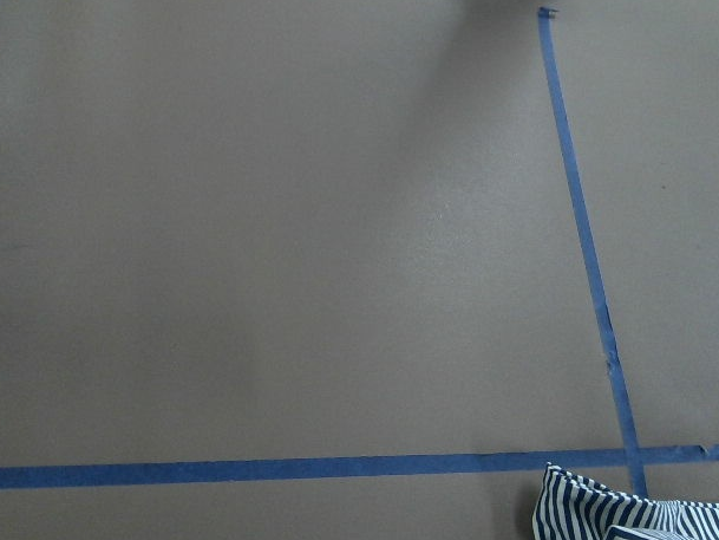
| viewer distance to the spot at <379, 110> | 15 inches |
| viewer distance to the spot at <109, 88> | 14 inches |
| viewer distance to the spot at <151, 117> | 14 inches |
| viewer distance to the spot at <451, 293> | 13 inches |
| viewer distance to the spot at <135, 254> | 12 inches |
